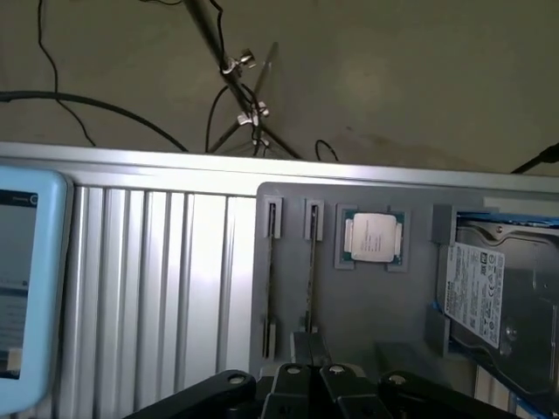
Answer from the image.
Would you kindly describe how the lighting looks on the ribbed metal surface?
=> The ribbed metal is brightly lit, with shiny highlights along its ridges.
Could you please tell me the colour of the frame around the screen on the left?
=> Light blue
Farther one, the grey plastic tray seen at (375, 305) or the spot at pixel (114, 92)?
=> the spot at pixel (114, 92)
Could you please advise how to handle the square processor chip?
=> Hold it gently by its edges
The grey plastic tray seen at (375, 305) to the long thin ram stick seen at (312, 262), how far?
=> 0.07 metres
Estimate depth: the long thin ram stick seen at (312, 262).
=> 0.30 metres
